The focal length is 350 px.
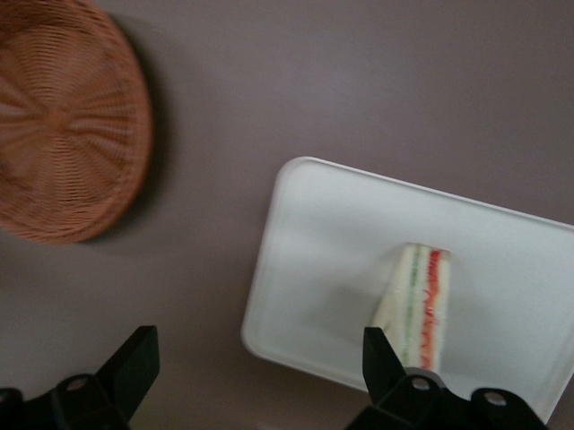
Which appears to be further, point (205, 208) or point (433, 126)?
point (205, 208)

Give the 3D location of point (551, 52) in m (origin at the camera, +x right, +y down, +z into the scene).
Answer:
(0.252, -0.161, 0.334)

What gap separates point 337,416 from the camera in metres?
0.461

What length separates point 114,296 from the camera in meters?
0.482

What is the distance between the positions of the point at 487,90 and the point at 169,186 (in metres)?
0.371

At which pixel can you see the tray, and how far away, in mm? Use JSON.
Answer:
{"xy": [332, 233], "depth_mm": 408}

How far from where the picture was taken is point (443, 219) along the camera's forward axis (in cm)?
38.3

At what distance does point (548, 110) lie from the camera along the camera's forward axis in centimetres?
34.4

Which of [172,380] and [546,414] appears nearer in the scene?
[546,414]

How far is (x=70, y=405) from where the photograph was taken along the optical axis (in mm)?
94

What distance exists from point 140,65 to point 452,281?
1.445 feet

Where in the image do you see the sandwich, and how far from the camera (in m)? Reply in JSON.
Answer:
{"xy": [417, 300], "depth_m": 0.352}

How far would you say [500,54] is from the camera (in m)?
0.342

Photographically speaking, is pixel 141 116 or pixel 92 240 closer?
pixel 141 116

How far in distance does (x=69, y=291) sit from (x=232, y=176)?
302 mm

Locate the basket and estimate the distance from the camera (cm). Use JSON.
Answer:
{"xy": [63, 117], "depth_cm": 42.5}

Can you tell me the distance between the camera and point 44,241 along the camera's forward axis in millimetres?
415

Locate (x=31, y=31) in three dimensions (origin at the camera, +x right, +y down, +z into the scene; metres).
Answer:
(-0.302, -0.220, 0.407)

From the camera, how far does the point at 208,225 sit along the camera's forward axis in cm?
43.5

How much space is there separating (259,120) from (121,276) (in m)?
0.283
